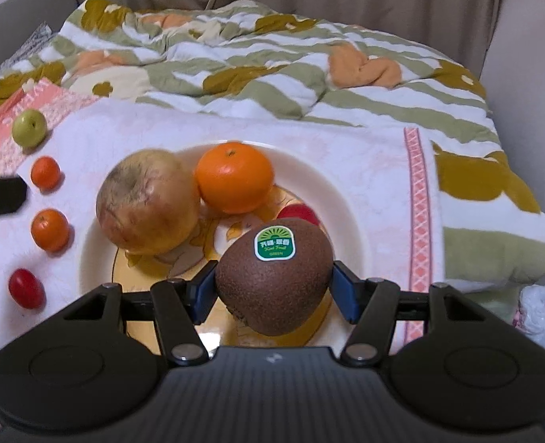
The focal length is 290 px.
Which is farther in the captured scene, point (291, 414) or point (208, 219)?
point (208, 219)

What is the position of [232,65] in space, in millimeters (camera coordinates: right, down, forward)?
(-113, -435, 747)

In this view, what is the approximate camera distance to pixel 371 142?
29.4 centimetres

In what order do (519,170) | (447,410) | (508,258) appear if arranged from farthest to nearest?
(519,170)
(508,258)
(447,410)

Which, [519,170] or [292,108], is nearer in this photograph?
[292,108]

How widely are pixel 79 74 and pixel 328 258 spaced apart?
3.311 ft

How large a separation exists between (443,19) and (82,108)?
1381 mm

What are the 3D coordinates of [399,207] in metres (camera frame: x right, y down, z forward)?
(0.110, -0.011, 0.241)

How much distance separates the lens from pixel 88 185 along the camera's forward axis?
10.23 inches

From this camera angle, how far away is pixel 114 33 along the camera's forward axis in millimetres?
806

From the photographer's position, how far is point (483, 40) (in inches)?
31.73

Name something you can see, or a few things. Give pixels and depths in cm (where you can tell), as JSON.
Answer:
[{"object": "kiwi", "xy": [274, 277], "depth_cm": 11.7}, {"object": "red tomato", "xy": [298, 214]}]

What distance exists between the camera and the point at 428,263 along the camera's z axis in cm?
20.5

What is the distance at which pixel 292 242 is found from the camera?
125mm

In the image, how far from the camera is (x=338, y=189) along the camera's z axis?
212 mm

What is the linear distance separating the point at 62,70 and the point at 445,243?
3.967ft

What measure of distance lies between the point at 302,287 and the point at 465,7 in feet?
4.63

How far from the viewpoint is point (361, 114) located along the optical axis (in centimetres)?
64.0
